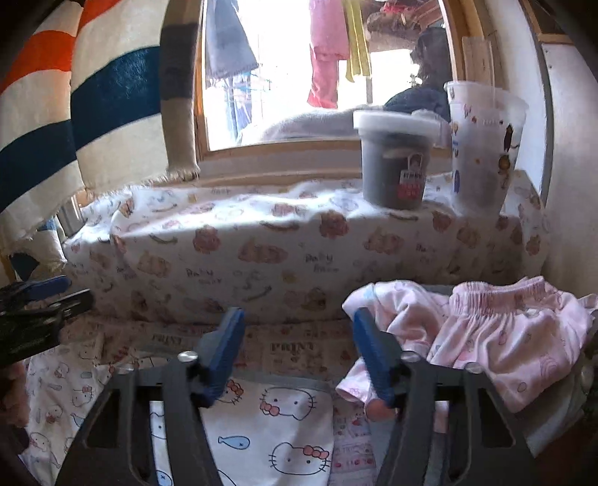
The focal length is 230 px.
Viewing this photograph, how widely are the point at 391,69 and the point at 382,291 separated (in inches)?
36.72

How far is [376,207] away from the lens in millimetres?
242

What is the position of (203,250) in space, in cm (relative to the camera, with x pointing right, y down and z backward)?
(-9.7, -0.2, -21.9)

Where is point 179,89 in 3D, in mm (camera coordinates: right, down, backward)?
(-79, -108, -109)

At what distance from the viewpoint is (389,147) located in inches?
8.19

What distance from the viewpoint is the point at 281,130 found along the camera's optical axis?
42.2 centimetres

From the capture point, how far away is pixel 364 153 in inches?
9.69

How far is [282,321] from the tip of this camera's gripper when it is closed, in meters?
0.16

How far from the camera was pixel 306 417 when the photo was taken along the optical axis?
0.18 m

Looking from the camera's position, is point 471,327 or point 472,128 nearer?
point 471,327

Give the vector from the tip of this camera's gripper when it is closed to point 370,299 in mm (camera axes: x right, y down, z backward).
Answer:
(53, 0, -39)

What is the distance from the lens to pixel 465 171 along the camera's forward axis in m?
0.21

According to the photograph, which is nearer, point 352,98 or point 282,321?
point 282,321

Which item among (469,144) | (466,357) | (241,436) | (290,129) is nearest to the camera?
(466,357)

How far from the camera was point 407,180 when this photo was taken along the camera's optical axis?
0.706 ft

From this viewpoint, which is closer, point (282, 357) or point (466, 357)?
point (466, 357)

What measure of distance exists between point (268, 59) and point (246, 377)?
2.981ft

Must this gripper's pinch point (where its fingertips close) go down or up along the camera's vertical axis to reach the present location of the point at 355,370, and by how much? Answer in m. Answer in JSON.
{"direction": "down", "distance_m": 0.053}

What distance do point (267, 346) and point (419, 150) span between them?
0.918 feet

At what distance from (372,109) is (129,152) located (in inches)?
19.92

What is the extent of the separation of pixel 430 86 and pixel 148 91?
0.63m

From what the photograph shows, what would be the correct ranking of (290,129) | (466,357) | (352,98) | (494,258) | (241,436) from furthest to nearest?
(352,98) > (290,129) > (494,258) > (241,436) > (466,357)

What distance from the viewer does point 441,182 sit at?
0.920ft

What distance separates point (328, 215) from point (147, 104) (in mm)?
191

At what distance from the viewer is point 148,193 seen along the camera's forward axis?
0.851 feet

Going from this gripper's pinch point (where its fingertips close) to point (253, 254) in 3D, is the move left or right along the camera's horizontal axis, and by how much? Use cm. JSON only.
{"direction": "left", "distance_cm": 4.6}

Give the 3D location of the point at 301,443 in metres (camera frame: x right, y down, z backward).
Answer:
(0.002, 0.175, -0.157)
